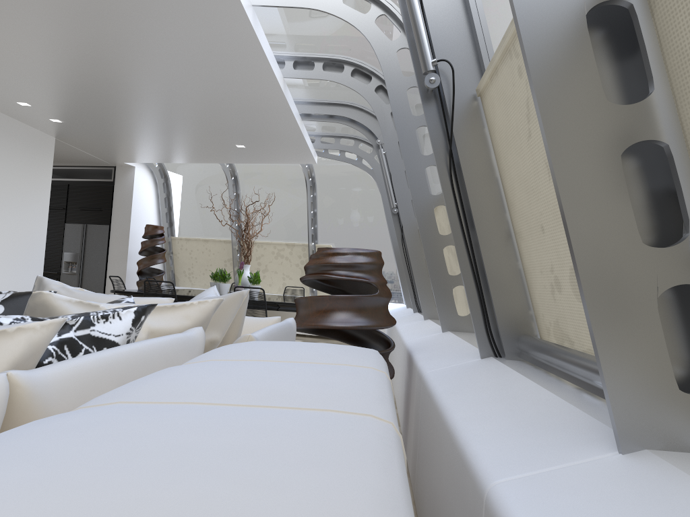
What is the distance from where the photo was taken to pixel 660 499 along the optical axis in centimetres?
95

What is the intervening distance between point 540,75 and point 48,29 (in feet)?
15.7

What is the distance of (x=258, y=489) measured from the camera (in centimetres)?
46

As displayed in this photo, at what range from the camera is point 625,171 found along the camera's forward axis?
4.20 ft

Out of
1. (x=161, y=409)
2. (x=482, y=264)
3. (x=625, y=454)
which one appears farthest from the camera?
(x=482, y=264)

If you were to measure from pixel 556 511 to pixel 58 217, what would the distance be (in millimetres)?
11966

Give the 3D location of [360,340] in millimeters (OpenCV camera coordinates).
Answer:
(100, 539, 3935)

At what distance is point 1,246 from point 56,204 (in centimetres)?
383

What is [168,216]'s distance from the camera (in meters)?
11.9

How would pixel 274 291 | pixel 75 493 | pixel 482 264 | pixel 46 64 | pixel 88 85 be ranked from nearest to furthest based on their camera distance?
pixel 75 493 < pixel 482 264 < pixel 46 64 < pixel 88 85 < pixel 274 291

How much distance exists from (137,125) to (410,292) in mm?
4161

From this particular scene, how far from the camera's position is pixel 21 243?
8.28 m

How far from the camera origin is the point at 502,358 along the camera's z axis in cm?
267

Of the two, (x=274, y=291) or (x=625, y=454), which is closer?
(x=625, y=454)

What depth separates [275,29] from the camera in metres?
5.35

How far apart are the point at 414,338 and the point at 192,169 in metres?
8.25

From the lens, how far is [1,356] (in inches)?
37.5

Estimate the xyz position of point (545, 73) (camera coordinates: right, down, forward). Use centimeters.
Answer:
(41, -38, 122)

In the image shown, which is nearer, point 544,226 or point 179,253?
point 544,226

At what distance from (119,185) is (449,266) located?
8.01m

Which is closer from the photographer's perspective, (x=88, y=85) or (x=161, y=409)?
(x=161, y=409)

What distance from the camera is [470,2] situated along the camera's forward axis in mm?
2651

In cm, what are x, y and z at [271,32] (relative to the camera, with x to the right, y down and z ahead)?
(-66, -205, 543)
